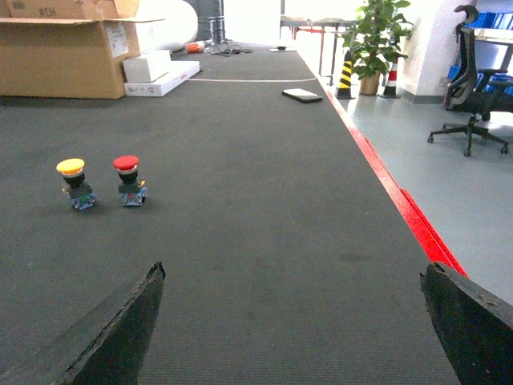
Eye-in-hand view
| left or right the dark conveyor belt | right |
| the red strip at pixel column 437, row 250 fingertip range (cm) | 42.0 |
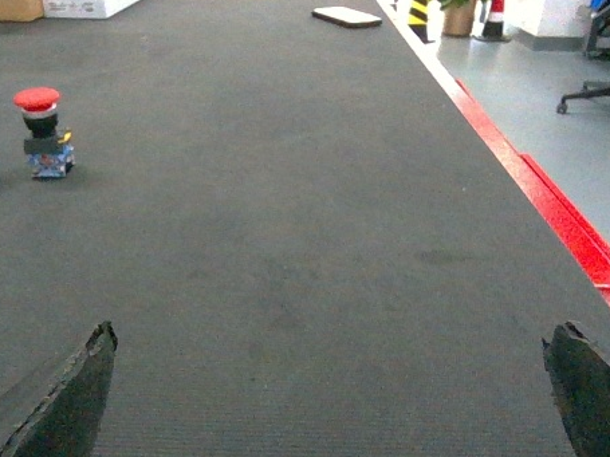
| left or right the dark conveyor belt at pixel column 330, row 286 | right |
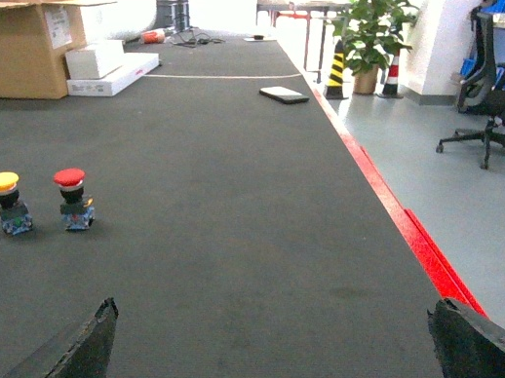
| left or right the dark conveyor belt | right |
